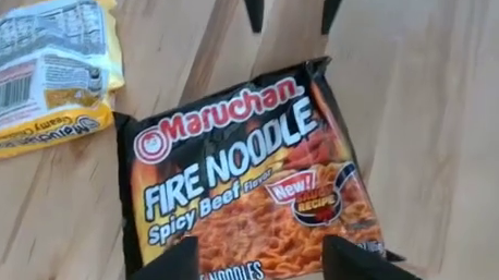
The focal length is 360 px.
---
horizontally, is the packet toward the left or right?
left

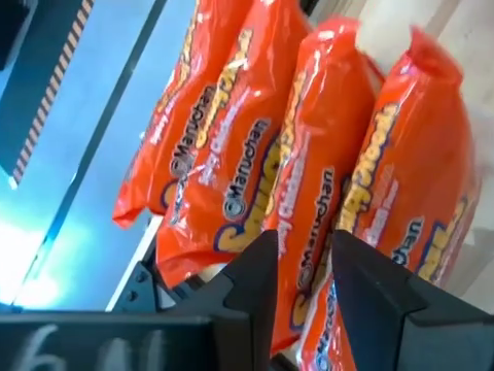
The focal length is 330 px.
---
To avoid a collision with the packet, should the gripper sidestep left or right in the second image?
right

